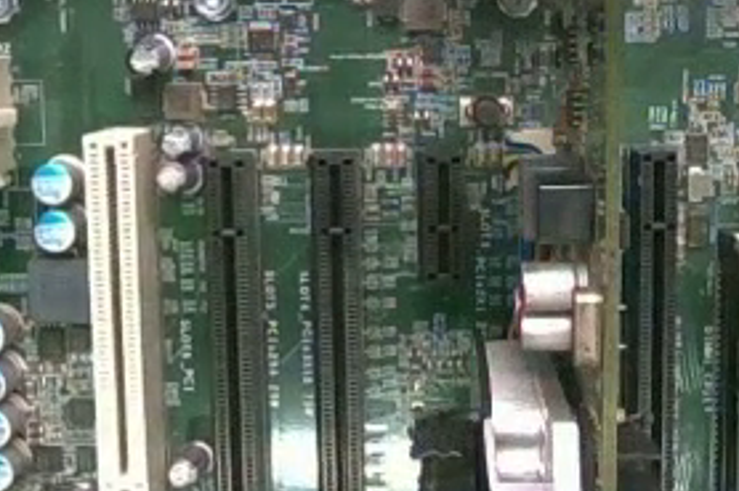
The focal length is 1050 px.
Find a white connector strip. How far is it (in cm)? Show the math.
Pixel: (118, 155)
Endpoints: (94, 353), (161, 350)
Span in pixels = sqrt((161 - 94)^2 + (353 - 350)^2) = 67 px
Actual span ≈ 1.2 cm
Distance = focal length * actual span / span in pixels = 1050 * 1.2 / 67 = 18.8 cm
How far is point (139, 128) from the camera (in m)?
0.204
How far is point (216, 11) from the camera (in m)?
0.202
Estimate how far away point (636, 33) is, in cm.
20.6
